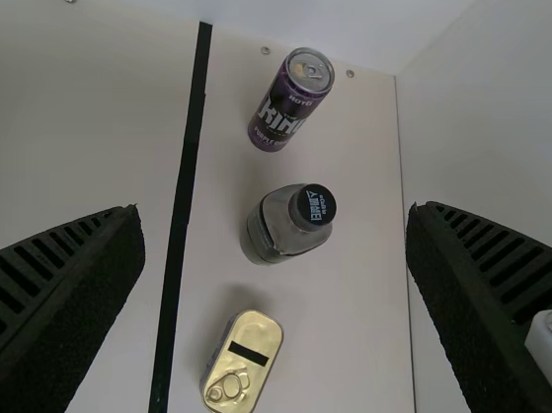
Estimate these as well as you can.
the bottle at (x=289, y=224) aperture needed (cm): 6.4
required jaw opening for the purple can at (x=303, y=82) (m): 0.051
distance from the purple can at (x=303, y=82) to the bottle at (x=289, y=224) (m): 0.147
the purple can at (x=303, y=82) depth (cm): 39.2
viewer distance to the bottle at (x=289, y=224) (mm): 349
